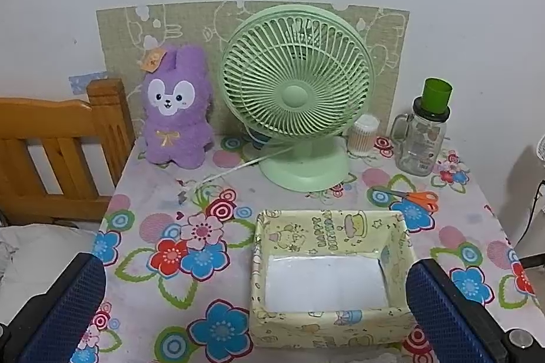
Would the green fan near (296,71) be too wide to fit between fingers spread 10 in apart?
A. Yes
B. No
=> B
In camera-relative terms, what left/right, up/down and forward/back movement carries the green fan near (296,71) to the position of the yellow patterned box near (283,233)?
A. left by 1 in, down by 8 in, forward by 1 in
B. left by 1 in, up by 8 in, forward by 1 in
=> A
